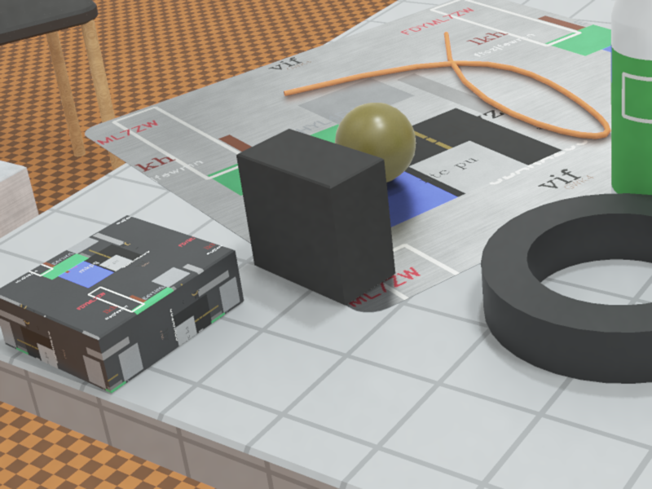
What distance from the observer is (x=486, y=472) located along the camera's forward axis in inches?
17.21

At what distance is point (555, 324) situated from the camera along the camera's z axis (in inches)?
18.58

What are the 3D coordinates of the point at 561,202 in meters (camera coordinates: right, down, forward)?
(0.108, -0.019, 0.557)

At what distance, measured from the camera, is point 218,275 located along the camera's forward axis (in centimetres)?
54.0

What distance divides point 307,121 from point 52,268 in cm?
23.2

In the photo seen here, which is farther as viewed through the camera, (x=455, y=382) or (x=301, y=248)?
(x=301, y=248)

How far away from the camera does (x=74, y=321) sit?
0.506 m

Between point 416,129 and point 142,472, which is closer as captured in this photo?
point 416,129

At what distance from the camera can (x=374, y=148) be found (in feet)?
2.039

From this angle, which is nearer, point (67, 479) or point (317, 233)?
point (317, 233)

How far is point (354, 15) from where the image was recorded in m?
3.579

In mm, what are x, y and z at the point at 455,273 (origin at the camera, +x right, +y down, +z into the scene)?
(60, 13, 559)

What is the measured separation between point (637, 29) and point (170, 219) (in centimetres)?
25.7

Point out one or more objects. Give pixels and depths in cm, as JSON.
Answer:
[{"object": "box", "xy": [119, 301], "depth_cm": 51.6}]

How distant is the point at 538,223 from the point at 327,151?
0.100m

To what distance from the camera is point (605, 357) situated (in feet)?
1.538

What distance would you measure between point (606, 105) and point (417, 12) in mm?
223

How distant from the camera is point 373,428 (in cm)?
46.7
